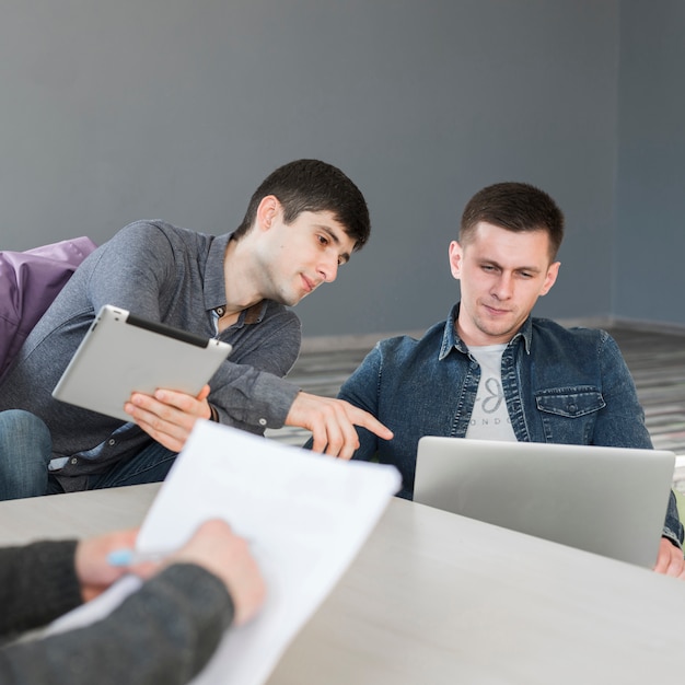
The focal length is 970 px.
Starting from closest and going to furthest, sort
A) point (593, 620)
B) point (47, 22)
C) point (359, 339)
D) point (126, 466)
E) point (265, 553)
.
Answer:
point (265, 553) → point (593, 620) → point (126, 466) → point (47, 22) → point (359, 339)

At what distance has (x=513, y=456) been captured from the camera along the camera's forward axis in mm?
1173

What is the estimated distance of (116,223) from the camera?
5664 millimetres

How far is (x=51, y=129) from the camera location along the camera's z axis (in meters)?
5.39

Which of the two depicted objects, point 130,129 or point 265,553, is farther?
point 130,129

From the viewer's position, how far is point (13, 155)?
5270 millimetres

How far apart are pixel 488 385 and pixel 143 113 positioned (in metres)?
4.29

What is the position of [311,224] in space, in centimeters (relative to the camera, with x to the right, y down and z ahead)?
(-6, -22, 185)

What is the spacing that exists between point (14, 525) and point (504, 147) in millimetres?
6286

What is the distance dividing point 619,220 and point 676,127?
83 centimetres

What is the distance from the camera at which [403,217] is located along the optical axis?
6633 mm

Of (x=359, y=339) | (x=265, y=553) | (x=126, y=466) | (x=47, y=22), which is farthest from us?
(x=359, y=339)

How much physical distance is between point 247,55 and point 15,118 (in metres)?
1.47

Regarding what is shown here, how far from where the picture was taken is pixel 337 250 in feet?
6.13

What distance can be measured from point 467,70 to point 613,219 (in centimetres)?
174

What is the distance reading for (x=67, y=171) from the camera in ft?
17.9

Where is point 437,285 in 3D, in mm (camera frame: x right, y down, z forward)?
(664, -403, 6828)

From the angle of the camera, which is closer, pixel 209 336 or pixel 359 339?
pixel 209 336

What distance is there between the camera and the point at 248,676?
1.92 feet

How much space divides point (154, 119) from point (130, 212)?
56cm

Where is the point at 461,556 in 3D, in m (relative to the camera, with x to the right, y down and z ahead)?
(0.12, 0.22, 1.00)

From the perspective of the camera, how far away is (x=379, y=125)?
6445 millimetres

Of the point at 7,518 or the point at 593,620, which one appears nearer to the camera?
the point at 593,620
